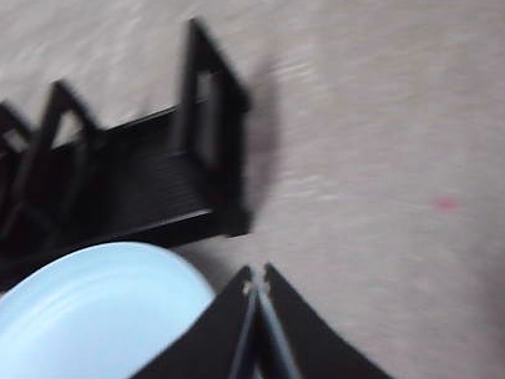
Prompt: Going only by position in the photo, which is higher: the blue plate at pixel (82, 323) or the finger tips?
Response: In the photo, the finger tips appear higher than the blue plate at pixel (82, 323).

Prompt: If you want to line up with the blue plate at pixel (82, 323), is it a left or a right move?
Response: The answer is left.

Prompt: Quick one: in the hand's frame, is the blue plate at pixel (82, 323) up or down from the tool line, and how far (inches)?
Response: The gripper should go 5.4 inches down.

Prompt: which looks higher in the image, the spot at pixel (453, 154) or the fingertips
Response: The spot at pixel (453, 154) is higher in the image.

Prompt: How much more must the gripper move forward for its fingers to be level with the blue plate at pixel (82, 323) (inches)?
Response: 6.7 inches forward.

